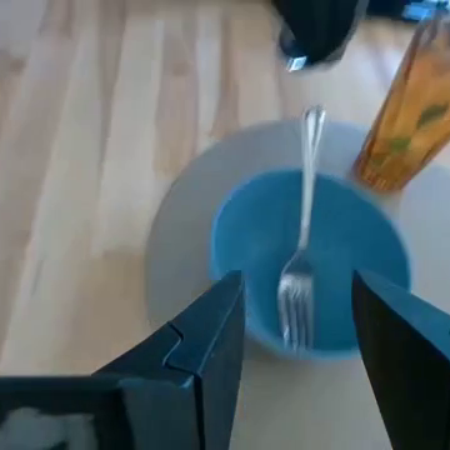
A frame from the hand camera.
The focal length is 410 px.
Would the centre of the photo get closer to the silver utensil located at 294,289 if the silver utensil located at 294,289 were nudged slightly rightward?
no
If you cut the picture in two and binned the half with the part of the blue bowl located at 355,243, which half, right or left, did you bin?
right
